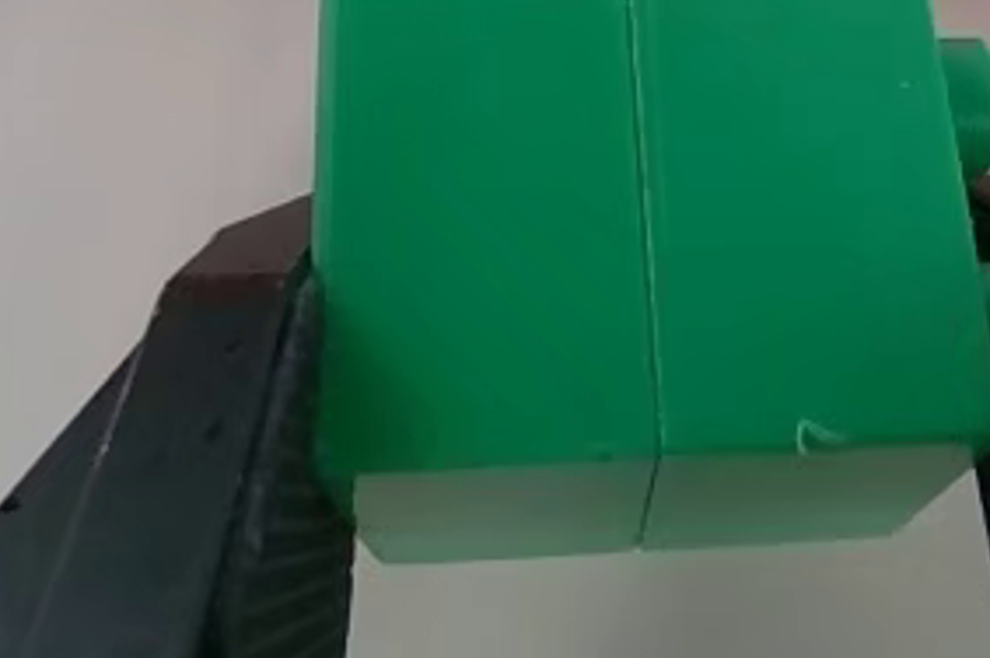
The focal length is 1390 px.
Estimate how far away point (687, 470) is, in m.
0.077
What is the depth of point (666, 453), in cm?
7.4
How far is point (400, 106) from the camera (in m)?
0.082
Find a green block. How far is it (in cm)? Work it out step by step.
Location: (655, 281)
Endpoints: (321, 266), (971, 247)
Size in pixels = sqrt((971 - 321)**2 + (266 - 247)**2) = 650 px
Real size ~ 3.7 cm
Depth = focal length * real size / size in pixels = 1390 * 3.7 / 650 = 7.9 cm
